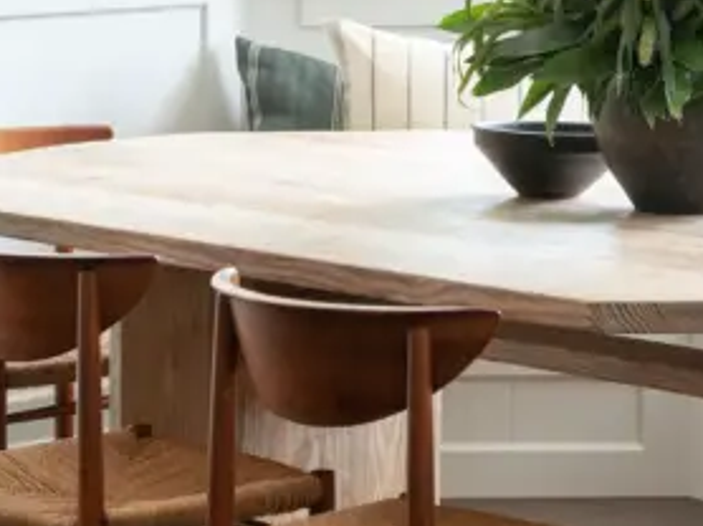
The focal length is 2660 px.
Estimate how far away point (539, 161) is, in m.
3.742
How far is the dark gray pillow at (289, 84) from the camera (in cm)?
506.2
